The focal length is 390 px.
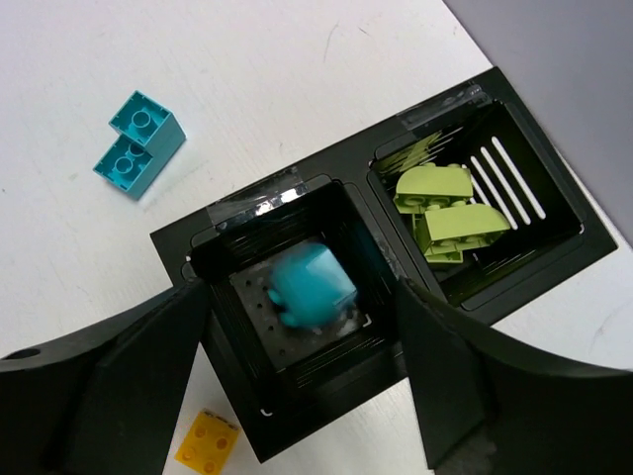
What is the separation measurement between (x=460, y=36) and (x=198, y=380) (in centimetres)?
36.4

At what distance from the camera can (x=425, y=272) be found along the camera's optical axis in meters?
0.171

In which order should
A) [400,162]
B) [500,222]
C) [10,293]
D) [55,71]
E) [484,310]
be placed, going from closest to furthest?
[484,310]
[400,162]
[500,222]
[10,293]
[55,71]

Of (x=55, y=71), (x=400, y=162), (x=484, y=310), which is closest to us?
(x=484, y=310)

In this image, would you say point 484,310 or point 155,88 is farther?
point 155,88

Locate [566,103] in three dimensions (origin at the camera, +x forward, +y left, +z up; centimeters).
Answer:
(30.4, -19.8, 11.1)

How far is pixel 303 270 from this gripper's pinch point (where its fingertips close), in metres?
0.079

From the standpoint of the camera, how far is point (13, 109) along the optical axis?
0.308 m

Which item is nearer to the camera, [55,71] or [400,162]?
[400,162]

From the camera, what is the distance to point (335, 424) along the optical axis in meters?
0.281

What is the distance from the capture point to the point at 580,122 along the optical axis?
0.302m

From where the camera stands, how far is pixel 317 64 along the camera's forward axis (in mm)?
331

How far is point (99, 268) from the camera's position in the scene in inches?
11.40

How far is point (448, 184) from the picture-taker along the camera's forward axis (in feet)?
0.771

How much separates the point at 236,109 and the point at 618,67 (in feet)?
0.907

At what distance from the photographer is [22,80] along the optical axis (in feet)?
1.026

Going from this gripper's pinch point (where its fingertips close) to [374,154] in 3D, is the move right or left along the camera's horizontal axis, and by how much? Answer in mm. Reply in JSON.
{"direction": "right", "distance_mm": 33}

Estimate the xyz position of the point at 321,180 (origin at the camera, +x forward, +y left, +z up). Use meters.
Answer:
(0.176, -0.002, 0.028)

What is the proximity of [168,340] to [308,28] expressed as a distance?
314mm

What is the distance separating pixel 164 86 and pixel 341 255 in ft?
0.692

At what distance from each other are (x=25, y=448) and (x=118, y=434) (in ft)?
0.086

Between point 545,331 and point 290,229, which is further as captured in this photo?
point 545,331

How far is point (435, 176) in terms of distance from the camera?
235 millimetres

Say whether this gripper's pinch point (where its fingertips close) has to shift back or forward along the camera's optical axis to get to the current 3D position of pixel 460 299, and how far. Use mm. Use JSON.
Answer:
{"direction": "forward", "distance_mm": 23}

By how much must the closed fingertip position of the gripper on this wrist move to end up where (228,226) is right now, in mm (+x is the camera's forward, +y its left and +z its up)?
(21, 32, 24)

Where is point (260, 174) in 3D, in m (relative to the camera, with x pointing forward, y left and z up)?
(0.311, 0.045, 0.055)

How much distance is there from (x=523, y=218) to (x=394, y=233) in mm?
90
